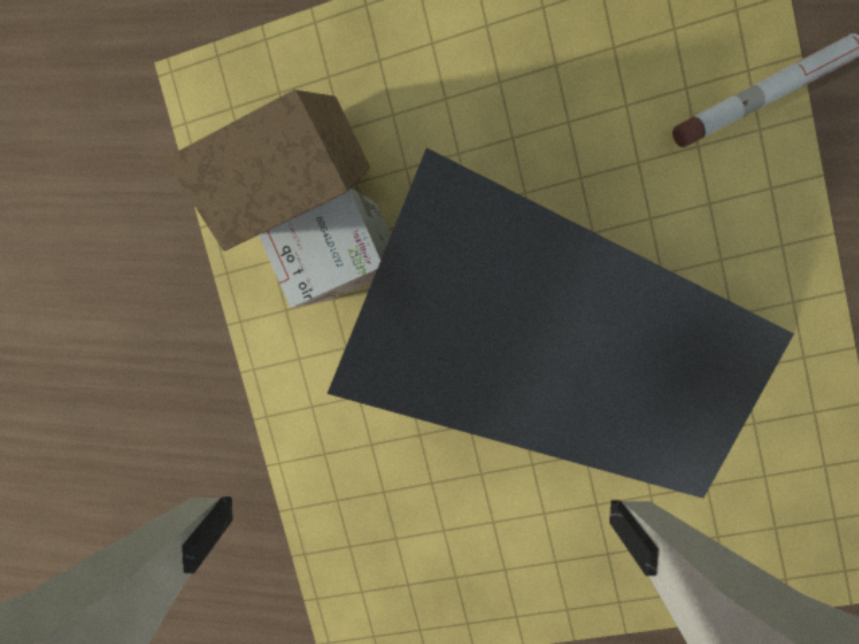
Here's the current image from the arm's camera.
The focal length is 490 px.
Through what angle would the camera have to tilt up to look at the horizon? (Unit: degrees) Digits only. 80
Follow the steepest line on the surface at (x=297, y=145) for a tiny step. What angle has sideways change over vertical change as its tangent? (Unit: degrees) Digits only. 71
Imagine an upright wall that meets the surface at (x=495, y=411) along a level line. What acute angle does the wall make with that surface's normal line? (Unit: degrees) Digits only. 26
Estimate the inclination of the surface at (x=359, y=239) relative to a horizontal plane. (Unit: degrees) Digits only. 0
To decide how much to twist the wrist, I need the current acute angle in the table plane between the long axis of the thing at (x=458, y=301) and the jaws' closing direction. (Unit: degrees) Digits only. 22
